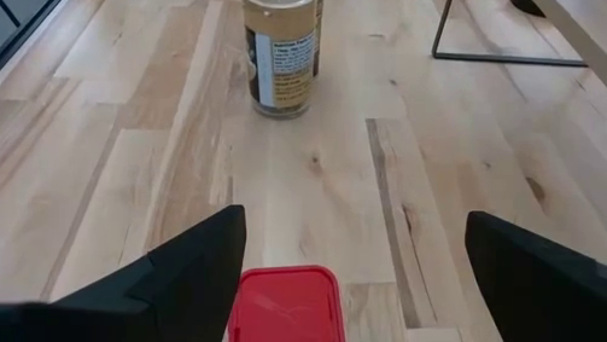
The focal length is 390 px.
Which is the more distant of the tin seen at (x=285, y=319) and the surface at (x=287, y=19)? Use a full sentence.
In this photo, of the tin seen at (x=285, y=319) and the surface at (x=287, y=19), the more distant one is the surface at (x=287, y=19).
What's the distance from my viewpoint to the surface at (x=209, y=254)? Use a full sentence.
The distance between the lens and the surface at (x=209, y=254) is 8.0 cm.
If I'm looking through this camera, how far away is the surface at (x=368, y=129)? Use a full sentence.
From the viewpoint of this photo, the surface at (x=368, y=129) is 36.4 cm away.
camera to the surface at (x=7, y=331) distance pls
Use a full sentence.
The camera sees the surface at (x=7, y=331) at a depth of 3.7 cm.
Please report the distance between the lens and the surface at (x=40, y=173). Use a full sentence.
Looking through the camera, the surface at (x=40, y=173) is about 31.8 cm away.
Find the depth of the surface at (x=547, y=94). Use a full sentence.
The camera depth at the surface at (x=547, y=94) is 41.0 cm.
